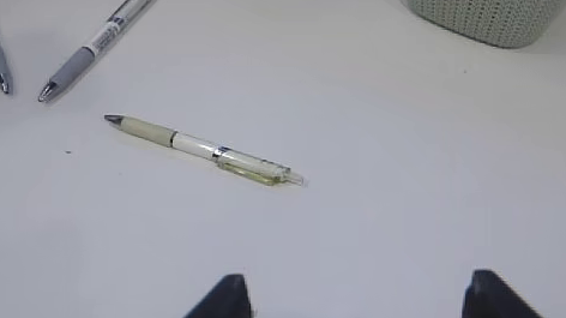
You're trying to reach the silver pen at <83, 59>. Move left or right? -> left
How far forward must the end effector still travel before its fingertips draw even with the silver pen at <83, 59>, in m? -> 0.347
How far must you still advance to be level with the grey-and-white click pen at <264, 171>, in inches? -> 10.4
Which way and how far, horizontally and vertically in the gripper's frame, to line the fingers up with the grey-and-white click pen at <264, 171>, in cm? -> left by 5.7, then down by 9.5
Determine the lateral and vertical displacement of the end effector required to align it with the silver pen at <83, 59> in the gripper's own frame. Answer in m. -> left by 0.199, then down by 0.039
